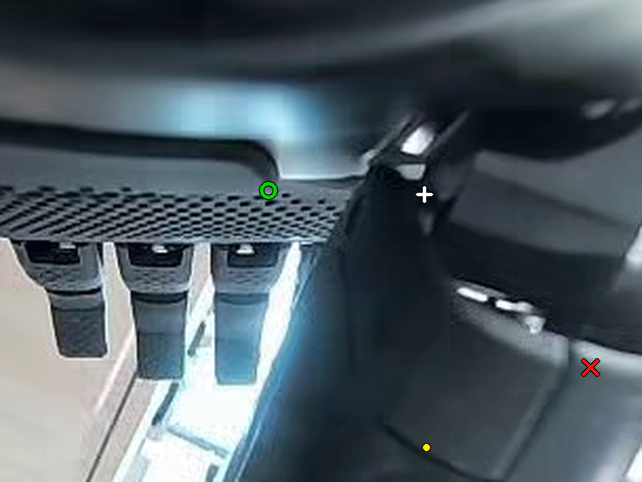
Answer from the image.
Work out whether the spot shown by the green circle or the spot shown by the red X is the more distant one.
the spot shown by the green circle
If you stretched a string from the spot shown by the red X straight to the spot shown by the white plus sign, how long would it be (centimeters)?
~1.8 cm
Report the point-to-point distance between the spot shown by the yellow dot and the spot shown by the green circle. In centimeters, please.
~3.2 cm
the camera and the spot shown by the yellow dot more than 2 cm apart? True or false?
true
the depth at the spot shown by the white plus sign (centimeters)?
~5.5 cm
